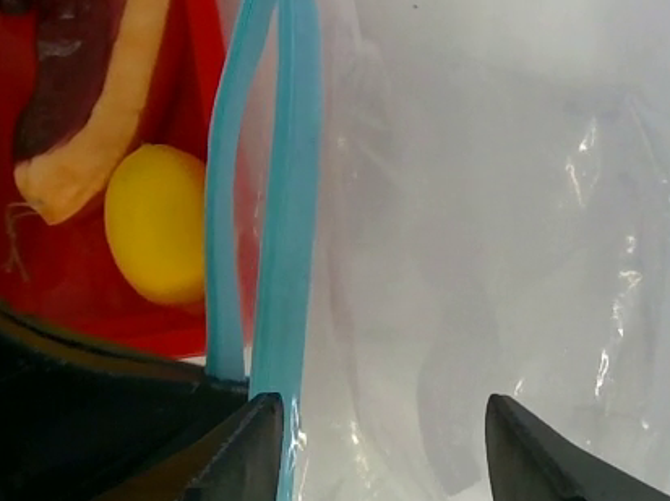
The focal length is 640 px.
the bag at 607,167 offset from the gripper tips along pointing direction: 8.2 inches
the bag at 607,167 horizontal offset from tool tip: Right: 4.8 inches
